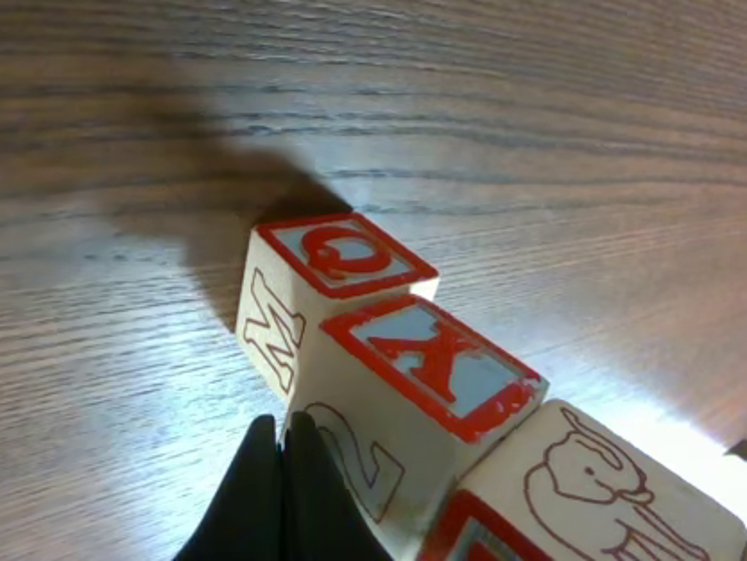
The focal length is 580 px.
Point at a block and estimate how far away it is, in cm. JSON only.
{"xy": [328, 264], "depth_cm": 11.4}
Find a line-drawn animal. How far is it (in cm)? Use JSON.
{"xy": [586, 479], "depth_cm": 8.4}
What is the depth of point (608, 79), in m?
0.170
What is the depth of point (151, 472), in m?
0.148
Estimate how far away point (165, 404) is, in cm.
13.8
